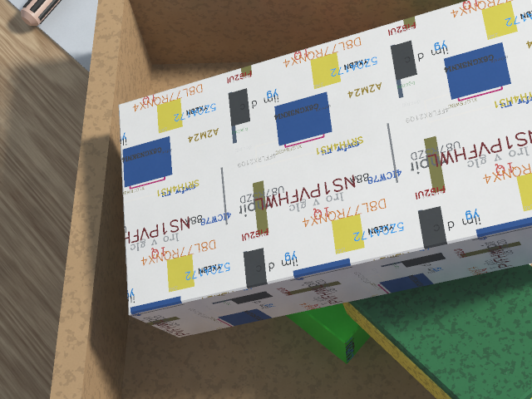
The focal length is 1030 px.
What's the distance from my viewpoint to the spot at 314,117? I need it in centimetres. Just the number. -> 43.5
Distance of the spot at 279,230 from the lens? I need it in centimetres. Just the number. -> 42.4
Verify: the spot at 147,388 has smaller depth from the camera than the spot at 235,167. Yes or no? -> No
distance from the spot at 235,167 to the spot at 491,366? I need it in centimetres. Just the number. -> 13.5
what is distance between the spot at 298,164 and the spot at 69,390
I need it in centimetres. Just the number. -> 14.1
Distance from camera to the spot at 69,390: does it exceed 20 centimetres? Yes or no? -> Yes
